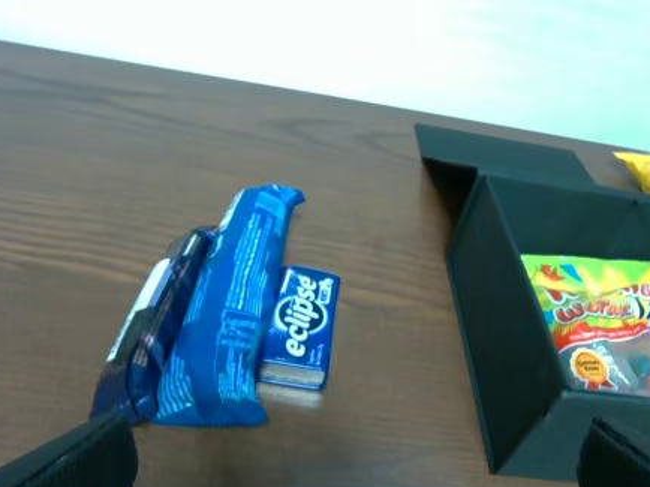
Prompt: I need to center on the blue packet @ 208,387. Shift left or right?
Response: Left.

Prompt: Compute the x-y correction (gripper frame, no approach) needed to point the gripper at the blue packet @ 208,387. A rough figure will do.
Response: 7 cm to the left; 8 cm down.

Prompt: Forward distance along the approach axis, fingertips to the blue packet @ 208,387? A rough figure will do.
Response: 11 cm.

